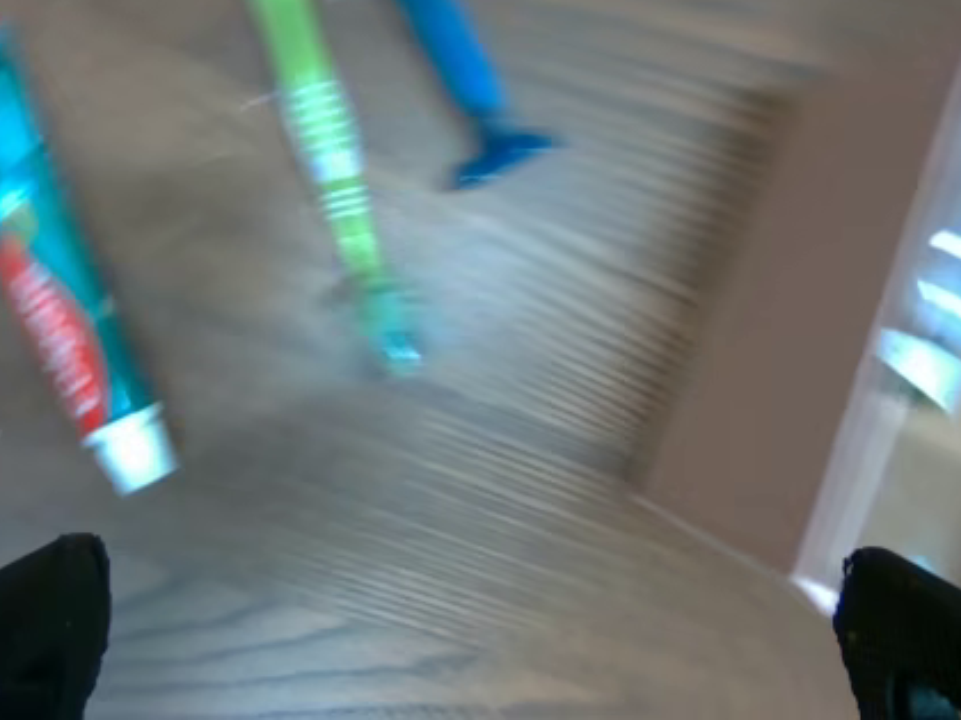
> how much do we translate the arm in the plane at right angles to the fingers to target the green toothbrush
left by 6.2 cm / up by 2.2 cm
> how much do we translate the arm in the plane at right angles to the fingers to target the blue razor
left by 1.4 cm / up by 4.3 cm
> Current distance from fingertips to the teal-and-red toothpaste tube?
19.3 cm
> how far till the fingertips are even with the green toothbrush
19.9 cm
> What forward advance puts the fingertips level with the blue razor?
22.3 cm
